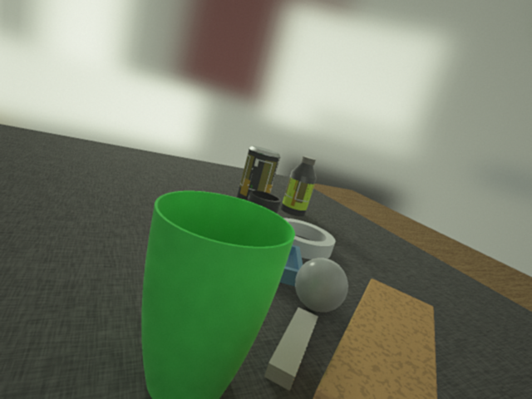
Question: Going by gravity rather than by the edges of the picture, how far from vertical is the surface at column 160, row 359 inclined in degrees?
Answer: 9°

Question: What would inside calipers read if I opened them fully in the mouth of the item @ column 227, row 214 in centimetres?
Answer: 8.0 centimeters

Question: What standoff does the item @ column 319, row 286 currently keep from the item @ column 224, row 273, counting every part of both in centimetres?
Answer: 10.3 centimeters

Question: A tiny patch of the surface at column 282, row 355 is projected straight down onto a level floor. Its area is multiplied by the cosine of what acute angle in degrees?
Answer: 0°

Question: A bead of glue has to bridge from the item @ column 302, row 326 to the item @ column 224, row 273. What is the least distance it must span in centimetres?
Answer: 2.6 centimeters

